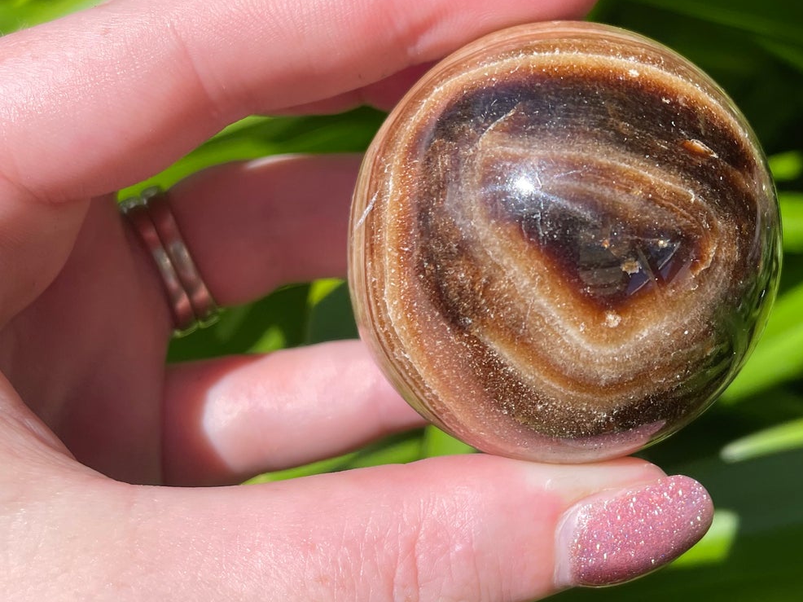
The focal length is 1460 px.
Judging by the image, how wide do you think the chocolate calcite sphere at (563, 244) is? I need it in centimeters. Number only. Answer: 5.4
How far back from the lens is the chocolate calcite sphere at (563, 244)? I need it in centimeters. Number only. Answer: 17.3
